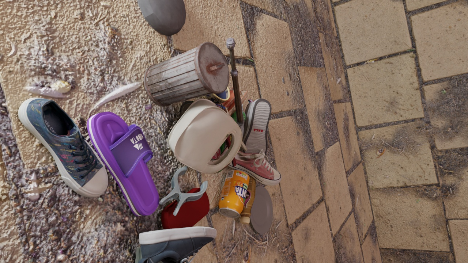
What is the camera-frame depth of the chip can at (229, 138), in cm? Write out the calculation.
Edges: (235, 112), (213, 160)
Real span across the line of sight ≈ 17.5 cm
Apparent span = sqrt((235 - 213)^2 + (160 - 112)^2) = 53 px
Focal length ≈ 340 px
Distance from the camera = focal length * real span / apparent span = 340 * 17.5 / 53 = 112.3 cm
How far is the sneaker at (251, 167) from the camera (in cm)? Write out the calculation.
Edges: (235, 155), (281, 178)
Real span across the line of sight ≈ 17.6 cm
Apparent span = sqrt((281 - 235)^2 + (178 - 155)^2) = 51 px
Distance from the camera = focal length * real span / apparent span = 340 * 17.6 / 51 = 117.3 cm
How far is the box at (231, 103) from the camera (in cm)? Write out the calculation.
Edges: (247, 90), (229, 114)
Real span across the line of sight ≈ 10.5 cm
Apparent span = sqrt((247 - 229)^2 + (114 - 90)^2) = 30 px
Distance from the camera = focal length * real span / apparent span = 340 * 10.5 / 30 = 119.0 cm
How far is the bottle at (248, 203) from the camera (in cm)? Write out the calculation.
Edges: (253, 178), (243, 224)
Real span across the line of sight ≈ 16.3 cm
Apparent span = sqrt((253 - 243)^2 + (224 - 178)^2) = 47 px
Distance from the camera = focal length * real span / apparent span = 340 * 16.3 / 47 = 117.9 cm
